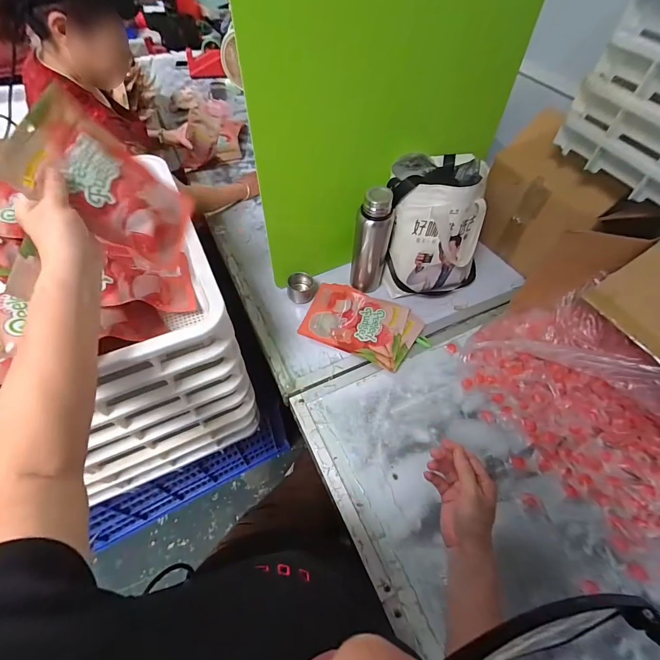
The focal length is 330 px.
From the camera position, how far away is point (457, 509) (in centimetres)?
41.8

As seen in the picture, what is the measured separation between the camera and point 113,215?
1.418ft

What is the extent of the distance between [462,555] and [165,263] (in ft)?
1.847

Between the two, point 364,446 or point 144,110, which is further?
point 144,110

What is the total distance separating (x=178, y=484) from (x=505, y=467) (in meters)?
0.897

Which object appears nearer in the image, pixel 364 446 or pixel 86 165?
pixel 86 165

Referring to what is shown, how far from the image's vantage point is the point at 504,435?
2.070 ft

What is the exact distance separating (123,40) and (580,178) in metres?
0.998

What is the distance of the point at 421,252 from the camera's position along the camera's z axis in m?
0.726

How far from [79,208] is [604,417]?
89.0cm

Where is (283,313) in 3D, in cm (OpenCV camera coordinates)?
(-11.1, -4.0, 79.5)

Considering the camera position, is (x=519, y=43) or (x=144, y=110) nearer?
(x=519, y=43)

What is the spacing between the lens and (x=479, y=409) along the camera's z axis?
668mm

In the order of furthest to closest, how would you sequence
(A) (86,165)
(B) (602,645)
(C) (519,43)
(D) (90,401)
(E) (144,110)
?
(E) (144,110) > (C) (519,43) > (B) (602,645) > (A) (86,165) > (D) (90,401)

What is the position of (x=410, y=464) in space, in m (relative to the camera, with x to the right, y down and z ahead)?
(0.145, 0.242, 0.599)

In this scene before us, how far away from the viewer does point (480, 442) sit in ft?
2.080

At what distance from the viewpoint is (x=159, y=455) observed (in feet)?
2.233

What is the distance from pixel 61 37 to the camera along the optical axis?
0.649 m

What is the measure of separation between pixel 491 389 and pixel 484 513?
326 mm

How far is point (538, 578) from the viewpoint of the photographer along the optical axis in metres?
0.514

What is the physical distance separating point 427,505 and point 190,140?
111.2cm

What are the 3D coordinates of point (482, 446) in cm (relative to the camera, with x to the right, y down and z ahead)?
(28.8, 21.9, 62.9)

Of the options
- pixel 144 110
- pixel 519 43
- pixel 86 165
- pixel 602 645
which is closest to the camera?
pixel 86 165
